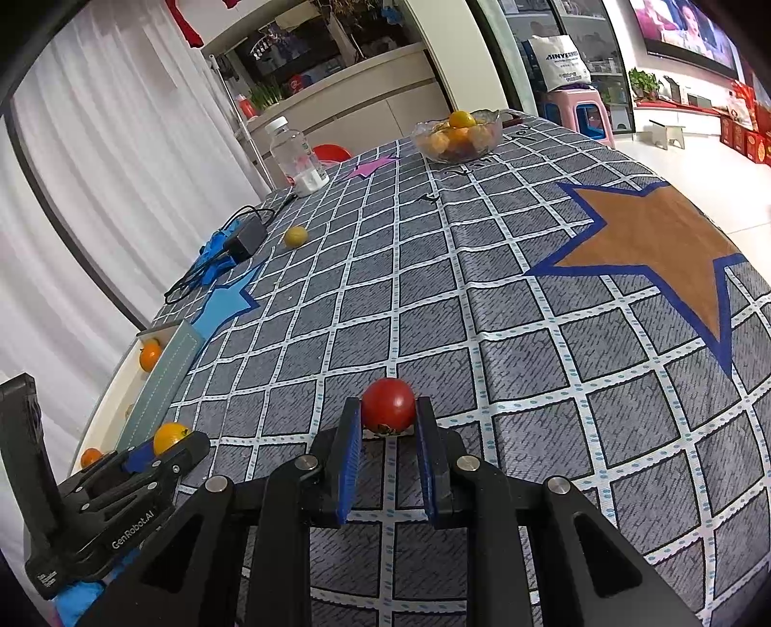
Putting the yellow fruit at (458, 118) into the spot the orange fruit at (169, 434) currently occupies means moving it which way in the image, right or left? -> left
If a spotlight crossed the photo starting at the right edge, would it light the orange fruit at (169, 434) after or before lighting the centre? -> after
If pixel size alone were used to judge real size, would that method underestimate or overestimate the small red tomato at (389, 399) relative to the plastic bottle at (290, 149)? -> overestimate
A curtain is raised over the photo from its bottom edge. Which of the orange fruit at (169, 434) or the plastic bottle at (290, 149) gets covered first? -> the orange fruit
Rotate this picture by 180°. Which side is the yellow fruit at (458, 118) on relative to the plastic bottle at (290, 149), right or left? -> left
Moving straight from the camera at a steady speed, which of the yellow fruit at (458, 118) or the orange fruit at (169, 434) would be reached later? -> the yellow fruit
